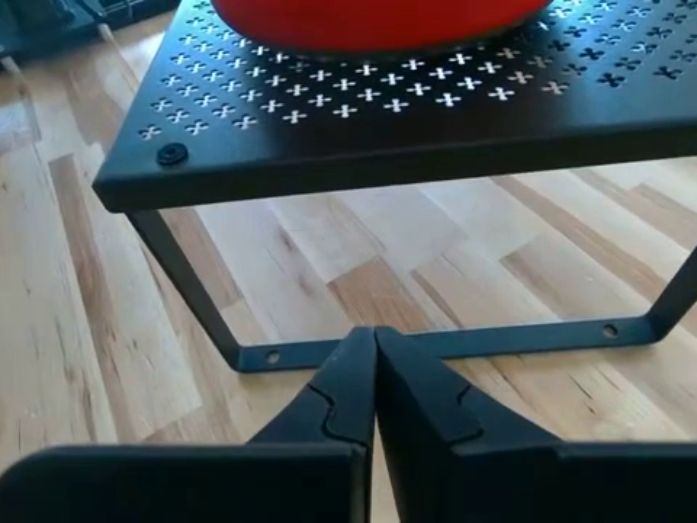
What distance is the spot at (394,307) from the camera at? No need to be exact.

Roughly 26 cm.

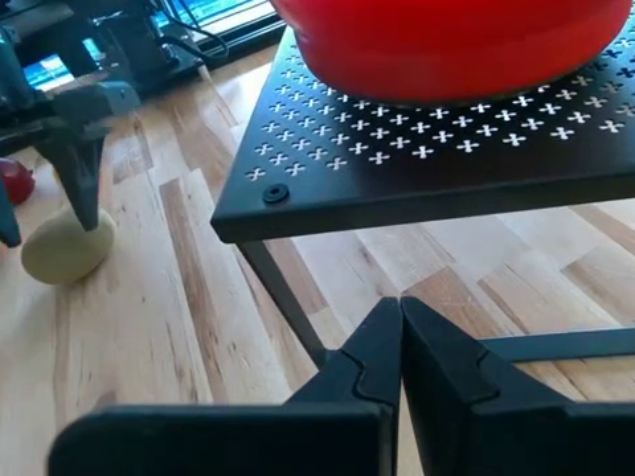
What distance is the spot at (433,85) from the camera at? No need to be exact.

Roughly 14 cm.

